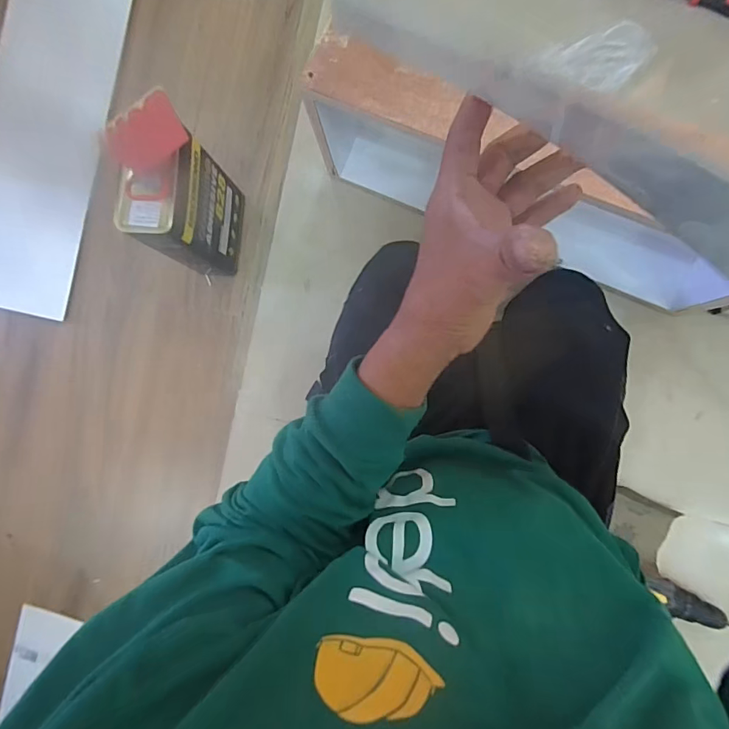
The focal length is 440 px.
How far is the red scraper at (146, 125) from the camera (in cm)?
59.4
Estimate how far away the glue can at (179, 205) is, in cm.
72.3
